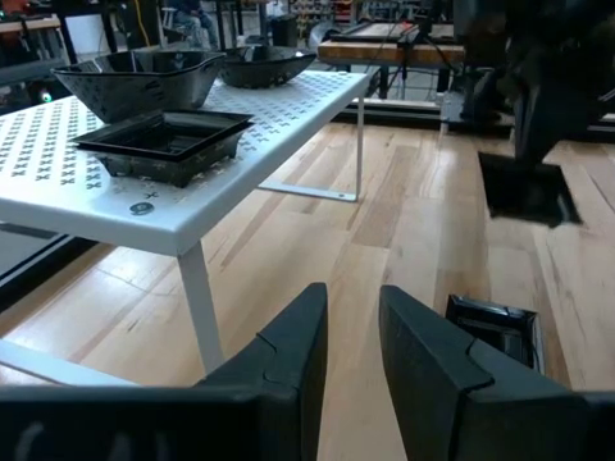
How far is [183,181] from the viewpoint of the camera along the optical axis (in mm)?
194

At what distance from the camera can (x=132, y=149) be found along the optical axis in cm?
19.1

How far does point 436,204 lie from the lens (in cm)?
46.4

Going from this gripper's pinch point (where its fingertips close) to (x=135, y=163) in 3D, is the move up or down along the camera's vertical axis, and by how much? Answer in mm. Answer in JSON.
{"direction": "up", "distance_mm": 51}

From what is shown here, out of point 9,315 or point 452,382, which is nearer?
point 452,382

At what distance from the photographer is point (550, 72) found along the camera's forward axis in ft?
0.905

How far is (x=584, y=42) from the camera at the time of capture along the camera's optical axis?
258 millimetres

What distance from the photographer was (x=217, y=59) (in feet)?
0.999

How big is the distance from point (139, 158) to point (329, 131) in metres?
0.546

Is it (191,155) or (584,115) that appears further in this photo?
(584,115)

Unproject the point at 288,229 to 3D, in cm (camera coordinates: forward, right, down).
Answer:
(42.6, -1.9, -0.1)

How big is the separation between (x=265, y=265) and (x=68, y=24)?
3.855 m

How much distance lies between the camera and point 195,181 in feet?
0.649

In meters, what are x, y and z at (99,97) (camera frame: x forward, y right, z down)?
(0.276, -0.136, -0.087)

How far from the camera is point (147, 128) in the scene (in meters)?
0.229

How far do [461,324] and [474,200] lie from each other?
0.225m

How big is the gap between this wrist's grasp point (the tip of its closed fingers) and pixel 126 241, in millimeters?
107

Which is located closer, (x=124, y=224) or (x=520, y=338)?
(x=124, y=224)

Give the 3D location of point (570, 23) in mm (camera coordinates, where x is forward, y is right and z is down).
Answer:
(253, 166, -130)

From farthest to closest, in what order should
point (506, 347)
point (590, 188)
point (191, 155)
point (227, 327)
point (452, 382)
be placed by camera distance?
point (590, 188) > point (227, 327) > point (506, 347) > point (191, 155) > point (452, 382)

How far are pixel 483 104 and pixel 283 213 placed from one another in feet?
1.339

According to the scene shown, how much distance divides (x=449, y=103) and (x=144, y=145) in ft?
1.992

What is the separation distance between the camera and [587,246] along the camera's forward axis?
38.0 cm

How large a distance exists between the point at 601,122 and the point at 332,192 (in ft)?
1.546

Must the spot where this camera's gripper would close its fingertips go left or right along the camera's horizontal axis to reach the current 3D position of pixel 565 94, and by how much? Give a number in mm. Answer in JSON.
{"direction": "right", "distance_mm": 165}

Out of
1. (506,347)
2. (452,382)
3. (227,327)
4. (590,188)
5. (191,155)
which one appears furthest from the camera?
(590,188)

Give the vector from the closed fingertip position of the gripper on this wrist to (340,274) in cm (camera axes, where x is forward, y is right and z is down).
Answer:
(24.9, 1.4, 1.8)
